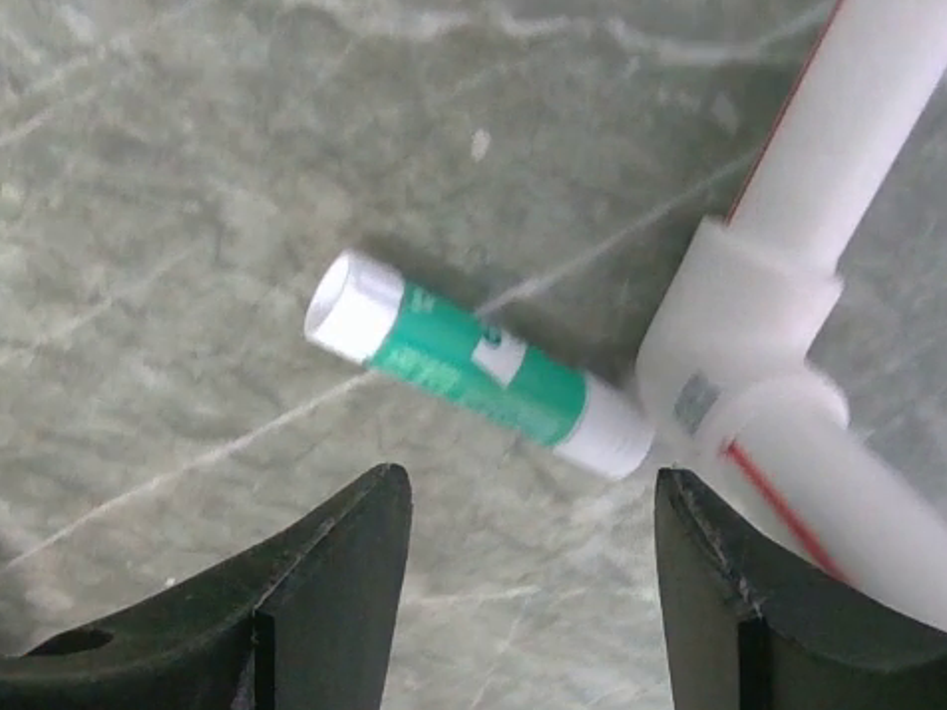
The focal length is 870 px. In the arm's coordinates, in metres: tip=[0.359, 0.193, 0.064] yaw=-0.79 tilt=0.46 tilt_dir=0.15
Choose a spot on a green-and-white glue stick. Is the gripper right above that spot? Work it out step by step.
Green-and-white glue stick: pixel (388, 323)
Spot straight below the gripper: (488, 383)
Error right in the picture: about -0.018 m
Error up in the picture: about 0.017 m
Picture right, in the arm's axes = (cos(yaw), sin(yaw)) = (cos(-0.79), sin(-0.79)) = (0.704, -0.710)
Picture up, in the arm's axes = (-sin(yaw), cos(yaw)) = (0.710, 0.704)
Move = error right * picture right + error up * picture up = -0.018 * (0.704, -0.710) + 0.017 * (0.710, 0.704) = (-0.001, 0.025) m
Goal = tip + move = (0.359, 0.193) + (-0.001, 0.025) = (0.358, 0.218) m
Distance to move = sqrt((-0.001)^2 + 0.025^2) = 0.025 m
Lined up (within 0.02 m)? 0.025 >= 0.02, so no
